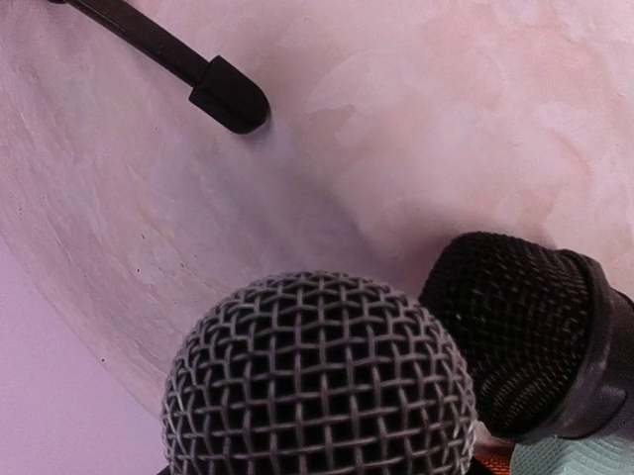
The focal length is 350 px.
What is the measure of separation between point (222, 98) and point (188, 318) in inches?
5.51

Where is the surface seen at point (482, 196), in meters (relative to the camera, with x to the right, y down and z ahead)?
(0.044, -0.011, 0.086)

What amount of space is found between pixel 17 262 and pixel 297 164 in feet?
1.459

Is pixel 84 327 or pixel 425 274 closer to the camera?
pixel 425 274

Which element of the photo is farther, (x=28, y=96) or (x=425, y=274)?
(x=28, y=96)

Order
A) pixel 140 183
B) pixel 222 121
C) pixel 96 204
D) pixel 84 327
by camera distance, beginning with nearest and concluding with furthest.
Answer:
1. pixel 222 121
2. pixel 140 183
3. pixel 96 204
4. pixel 84 327

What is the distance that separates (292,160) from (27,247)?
349 mm

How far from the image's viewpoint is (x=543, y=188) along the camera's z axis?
77 mm

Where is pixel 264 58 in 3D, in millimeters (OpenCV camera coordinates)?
(-15, -50, 88)

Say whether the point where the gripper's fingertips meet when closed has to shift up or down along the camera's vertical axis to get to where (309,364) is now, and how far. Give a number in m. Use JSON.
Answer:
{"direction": "up", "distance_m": 0.030}

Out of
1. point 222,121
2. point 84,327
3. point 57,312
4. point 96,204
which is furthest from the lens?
point 57,312

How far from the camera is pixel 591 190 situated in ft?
0.233

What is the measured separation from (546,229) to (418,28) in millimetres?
62

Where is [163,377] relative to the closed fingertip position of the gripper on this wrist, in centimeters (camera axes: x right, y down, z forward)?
(-13.9, 7.4, 18.2)

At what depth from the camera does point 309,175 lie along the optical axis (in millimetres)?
104

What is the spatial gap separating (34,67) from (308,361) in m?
0.203

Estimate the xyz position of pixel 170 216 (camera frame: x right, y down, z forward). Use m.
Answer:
(-0.063, -0.009, 0.142)

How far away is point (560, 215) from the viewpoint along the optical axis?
0.258ft

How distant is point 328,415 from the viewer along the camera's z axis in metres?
0.050

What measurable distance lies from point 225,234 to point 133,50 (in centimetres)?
8.0

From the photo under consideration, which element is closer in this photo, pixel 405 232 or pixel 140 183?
pixel 405 232

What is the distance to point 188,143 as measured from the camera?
11.6 cm

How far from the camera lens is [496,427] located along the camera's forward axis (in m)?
0.061

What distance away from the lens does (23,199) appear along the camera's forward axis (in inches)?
8.64

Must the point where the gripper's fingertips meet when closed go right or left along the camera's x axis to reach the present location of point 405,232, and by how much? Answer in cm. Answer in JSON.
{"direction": "right", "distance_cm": 2.5}

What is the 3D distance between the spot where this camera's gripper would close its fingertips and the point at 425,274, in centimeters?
5.3

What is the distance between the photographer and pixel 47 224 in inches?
8.55
